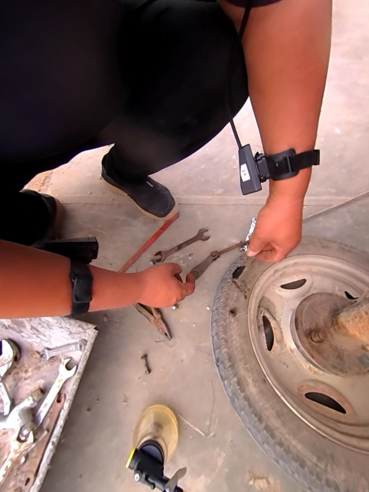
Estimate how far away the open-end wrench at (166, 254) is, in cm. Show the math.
Edges: (150, 260), (207, 231)
True span parallel to the image plane: about 17.4 cm
Span in pixels = sqrt((207 - 150)^2 + (260 - 231)^2) = 64 px
Focal length: about 200 px
Depth = focal length * true span / span in pixels = 200 * 17.4 / 64 = 54.4 cm
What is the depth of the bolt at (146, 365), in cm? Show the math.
Edges: (143, 354), (149, 374)
True span parallel to the image plane: about 4.4 cm
Span in pixels = sqrt((149 - 143)^2 + (374 - 354)^2) = 21 px
Depth = focal length * true span / span in pixels = 200 * 4.4 / 21 = 41.9 cm
